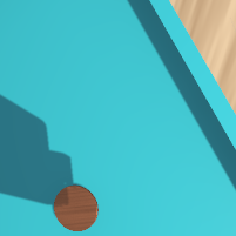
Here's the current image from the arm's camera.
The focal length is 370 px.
the coin at (75, 208) depth (from camera) = 19.8 cm
straight-line distance the spot at pixel (22, 6) to the coin at (75, 208) = 11.6 cm
the spot at pixel (0, 105) depth (from camera) = 21.0 cm
